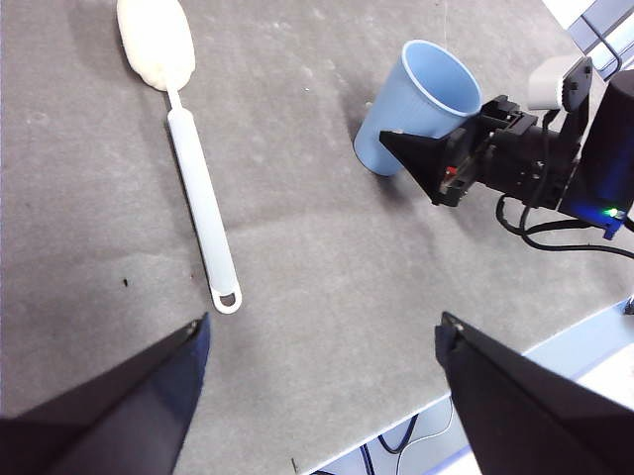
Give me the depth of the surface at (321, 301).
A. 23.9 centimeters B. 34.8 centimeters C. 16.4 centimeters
B
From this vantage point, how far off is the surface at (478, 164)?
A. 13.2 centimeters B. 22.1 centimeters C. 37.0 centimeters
C
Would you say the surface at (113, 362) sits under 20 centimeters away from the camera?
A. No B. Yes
A
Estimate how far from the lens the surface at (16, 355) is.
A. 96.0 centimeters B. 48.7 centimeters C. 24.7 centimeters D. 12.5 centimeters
C
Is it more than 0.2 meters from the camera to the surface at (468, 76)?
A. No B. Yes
B
